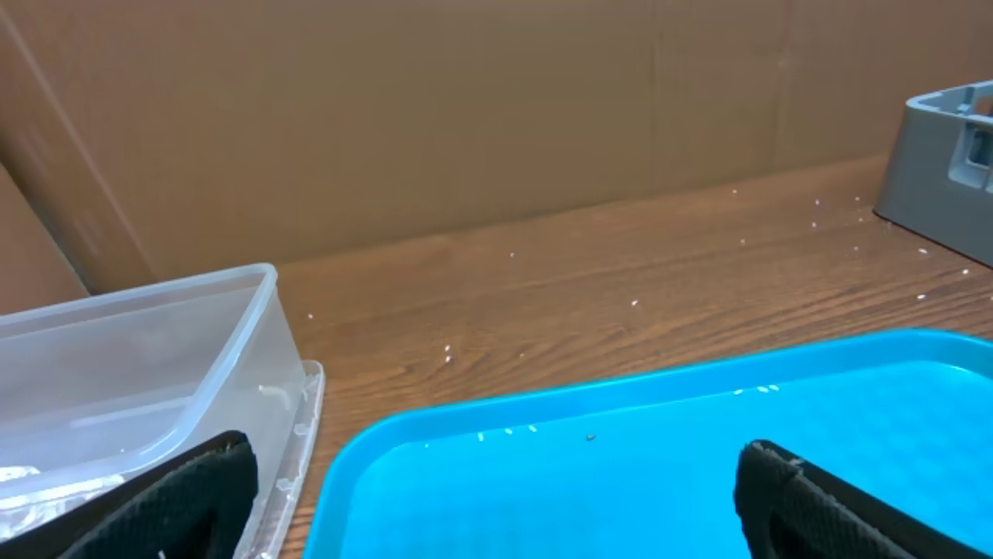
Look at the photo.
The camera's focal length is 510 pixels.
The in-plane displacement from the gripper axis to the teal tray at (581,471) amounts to 2 inches right and 6 inches down.
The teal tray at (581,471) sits 8 inches from the gripper's fingertips.
